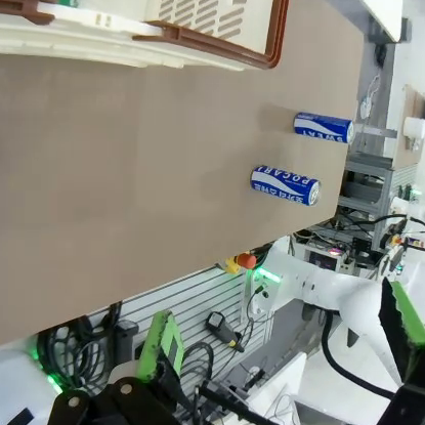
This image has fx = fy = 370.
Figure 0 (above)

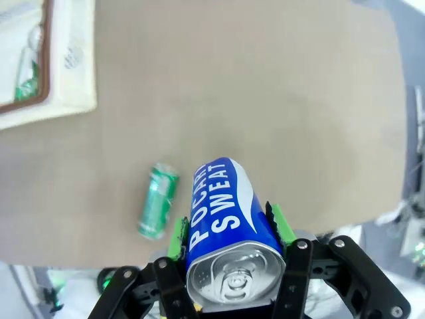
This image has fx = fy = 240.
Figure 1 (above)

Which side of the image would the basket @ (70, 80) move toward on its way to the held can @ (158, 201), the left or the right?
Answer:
right
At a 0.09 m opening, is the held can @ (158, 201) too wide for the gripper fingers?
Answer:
no
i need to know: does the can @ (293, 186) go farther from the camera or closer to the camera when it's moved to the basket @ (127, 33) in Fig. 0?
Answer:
closer
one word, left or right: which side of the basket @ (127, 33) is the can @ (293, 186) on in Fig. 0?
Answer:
right
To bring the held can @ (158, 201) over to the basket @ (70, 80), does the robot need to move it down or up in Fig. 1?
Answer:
up
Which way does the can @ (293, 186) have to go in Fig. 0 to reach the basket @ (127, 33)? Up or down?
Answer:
up
